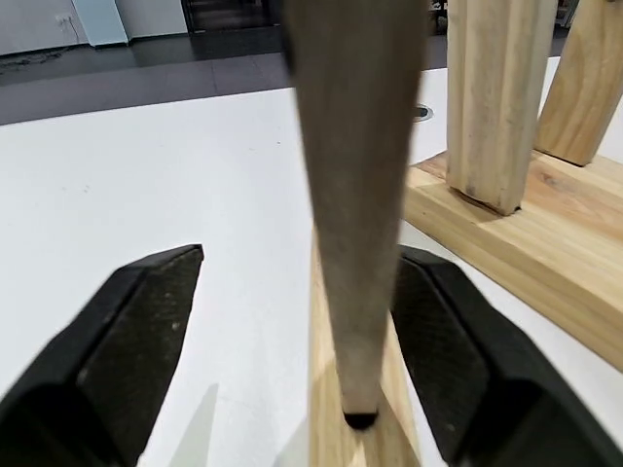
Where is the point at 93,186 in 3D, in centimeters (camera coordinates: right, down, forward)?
(-19.4, -5.4, 26.7)

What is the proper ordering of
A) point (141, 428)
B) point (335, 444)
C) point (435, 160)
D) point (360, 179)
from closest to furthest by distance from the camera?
point (360, 179), point (141, 428), point (335, 444), point (435, 160)

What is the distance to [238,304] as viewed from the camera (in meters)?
0.162

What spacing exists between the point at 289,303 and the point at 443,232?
109 millimetres

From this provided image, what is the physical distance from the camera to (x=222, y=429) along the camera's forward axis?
117 mm

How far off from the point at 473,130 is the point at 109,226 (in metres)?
0.252

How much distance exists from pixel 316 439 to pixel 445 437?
5.5 centimetres

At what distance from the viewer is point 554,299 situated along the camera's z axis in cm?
14.5

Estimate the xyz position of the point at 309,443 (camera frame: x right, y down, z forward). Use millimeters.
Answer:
(0, 72, 108)

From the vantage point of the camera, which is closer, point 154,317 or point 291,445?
point 154,317

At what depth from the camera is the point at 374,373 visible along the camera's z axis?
75mm

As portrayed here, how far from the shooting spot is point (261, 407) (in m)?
0.122

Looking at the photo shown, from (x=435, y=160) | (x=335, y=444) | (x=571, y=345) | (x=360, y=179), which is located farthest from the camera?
(x=435, y=160)

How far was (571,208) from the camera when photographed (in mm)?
175

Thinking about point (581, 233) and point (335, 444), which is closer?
point (335, 444)

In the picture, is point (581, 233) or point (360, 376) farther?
point (581, 233)

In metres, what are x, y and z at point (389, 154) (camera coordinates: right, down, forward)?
(0.009, -0.011, 0.035)

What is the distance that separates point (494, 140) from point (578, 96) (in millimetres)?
113

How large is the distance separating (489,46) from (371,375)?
0.150 m

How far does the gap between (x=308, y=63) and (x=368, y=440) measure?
11.0cm

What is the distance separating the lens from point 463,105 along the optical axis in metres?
0.159

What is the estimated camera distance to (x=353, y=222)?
42 mm

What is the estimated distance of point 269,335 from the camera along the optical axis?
0.147m
